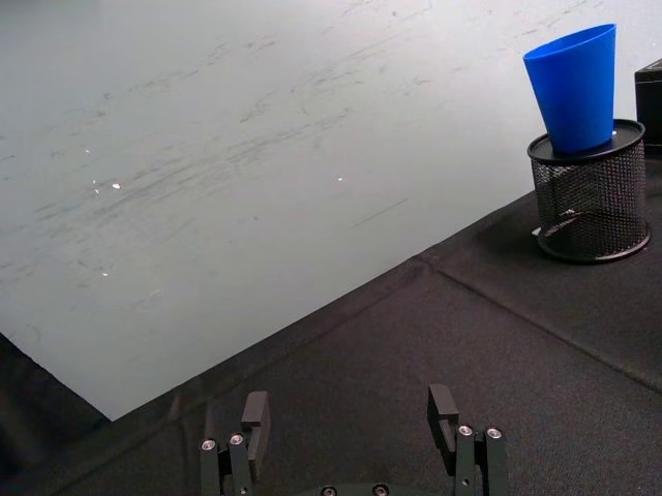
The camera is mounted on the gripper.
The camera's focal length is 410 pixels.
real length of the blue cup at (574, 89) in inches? 3.8 inches
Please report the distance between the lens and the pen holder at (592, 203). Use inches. 12.9 inches
